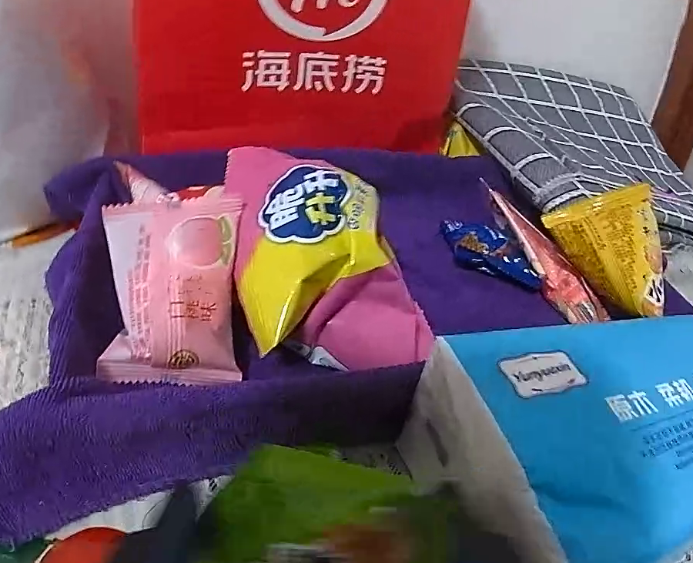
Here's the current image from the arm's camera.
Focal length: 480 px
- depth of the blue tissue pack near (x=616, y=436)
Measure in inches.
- about 4 inches
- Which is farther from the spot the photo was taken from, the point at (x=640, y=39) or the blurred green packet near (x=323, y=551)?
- the point at (x=640, y=39)
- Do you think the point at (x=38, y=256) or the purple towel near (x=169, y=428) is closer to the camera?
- the purple towel near (x=169, y=428)
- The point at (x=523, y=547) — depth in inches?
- about 4 inches
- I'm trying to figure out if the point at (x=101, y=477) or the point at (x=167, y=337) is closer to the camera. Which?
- the point at (x=101, y=477)
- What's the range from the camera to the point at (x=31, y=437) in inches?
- about 4 inches
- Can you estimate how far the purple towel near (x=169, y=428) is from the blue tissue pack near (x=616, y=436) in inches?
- about 5 inches
